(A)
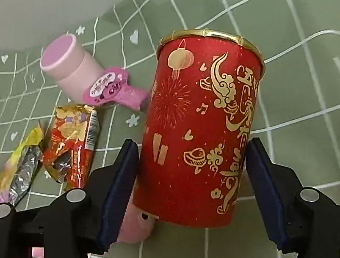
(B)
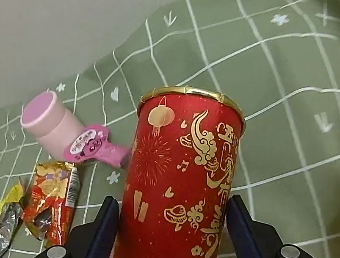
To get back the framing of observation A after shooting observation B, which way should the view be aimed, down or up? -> down
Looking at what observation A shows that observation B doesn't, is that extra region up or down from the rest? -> down
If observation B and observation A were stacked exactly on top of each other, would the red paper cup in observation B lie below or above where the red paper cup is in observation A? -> below
